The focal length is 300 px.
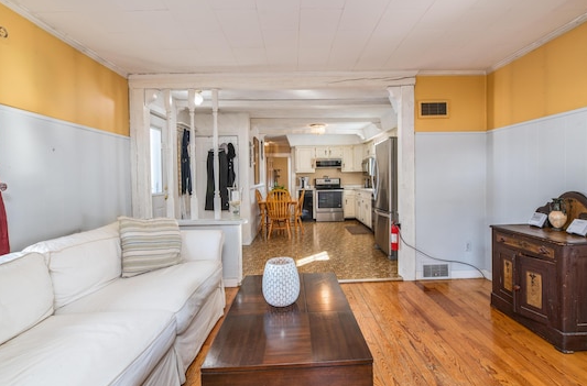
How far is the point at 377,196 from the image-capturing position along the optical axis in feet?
15.7

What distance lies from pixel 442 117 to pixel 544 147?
1082 mm

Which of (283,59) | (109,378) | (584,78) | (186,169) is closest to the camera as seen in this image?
(109,378)

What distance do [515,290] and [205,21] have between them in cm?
321

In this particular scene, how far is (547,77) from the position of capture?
8.22 feet

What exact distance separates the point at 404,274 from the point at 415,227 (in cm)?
57

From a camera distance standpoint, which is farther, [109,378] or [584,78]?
[584,78]

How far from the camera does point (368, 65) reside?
125 inches

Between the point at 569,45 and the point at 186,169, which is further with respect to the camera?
the point at 186,169

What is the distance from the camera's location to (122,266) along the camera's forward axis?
91.1 inches

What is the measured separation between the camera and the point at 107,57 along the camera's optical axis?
2997 mm

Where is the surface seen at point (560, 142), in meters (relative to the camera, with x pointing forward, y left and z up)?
(2.39, -2.24, 0.43)

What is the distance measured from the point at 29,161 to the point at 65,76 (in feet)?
2.68

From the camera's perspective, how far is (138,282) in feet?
7.04

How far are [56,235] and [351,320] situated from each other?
2306 mm

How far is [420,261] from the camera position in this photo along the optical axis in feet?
11.4

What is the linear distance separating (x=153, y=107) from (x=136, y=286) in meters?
2.72

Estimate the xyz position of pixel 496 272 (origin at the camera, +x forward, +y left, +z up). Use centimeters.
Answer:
(259, -180, -70)

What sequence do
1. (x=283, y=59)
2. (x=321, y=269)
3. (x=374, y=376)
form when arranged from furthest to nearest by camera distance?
(x=321, y=269), (x=283, y=59), (x=374, y=376)

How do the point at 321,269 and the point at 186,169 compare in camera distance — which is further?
the point at 186,169

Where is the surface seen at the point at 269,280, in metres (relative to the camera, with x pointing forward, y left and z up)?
(1.70, 0.13, -0.49)

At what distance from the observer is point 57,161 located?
243cm

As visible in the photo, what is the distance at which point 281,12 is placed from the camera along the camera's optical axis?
213 centimetres
